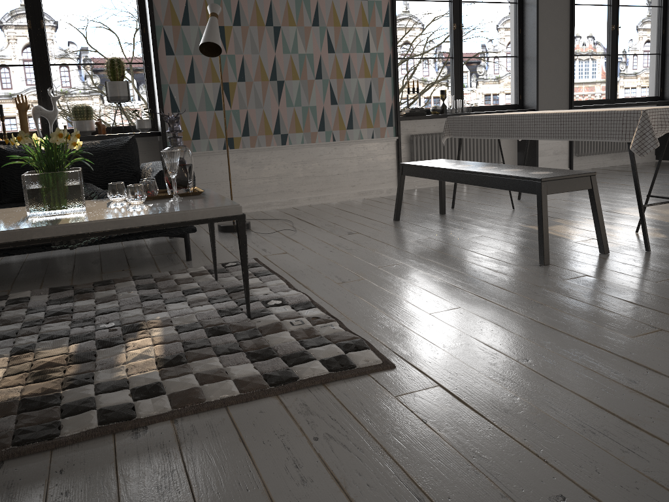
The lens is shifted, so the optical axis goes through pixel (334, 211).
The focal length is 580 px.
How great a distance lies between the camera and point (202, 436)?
1580mm

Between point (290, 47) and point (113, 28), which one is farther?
point (113, 28)

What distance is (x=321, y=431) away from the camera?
5.17 ft

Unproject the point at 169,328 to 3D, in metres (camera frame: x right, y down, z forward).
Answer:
(-0.68, 0.48, 2.38)

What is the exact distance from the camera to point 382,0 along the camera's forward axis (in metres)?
5.67

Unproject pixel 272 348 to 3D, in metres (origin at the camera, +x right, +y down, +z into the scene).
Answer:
(-0.23, 0.50, 2.11)

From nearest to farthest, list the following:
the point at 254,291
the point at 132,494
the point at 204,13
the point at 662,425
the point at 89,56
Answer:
the point at 132,494, the point at 662,425, the point at 254,291, the point at 204,13, the point at 89,56

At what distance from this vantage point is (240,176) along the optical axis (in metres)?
5.34

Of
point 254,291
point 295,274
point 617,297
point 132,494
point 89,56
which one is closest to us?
point 132,494

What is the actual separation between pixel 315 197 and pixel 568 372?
3.97 meters

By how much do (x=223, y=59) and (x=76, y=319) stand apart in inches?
125

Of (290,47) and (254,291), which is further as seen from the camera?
(290,47)

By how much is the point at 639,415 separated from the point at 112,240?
2.82 metres

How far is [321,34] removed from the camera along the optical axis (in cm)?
547

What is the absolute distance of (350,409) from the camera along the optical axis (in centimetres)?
168

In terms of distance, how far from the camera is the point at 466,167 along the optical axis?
3823 mm

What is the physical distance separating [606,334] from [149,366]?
164 cm

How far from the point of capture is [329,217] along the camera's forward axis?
488 cm

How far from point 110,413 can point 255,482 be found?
1.86ft

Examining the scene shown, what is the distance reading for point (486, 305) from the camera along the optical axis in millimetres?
2504

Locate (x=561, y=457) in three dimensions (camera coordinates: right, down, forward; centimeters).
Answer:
(55, 59, 139)

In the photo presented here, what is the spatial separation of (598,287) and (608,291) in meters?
0.06

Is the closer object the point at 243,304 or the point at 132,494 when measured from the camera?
the point at 132,494
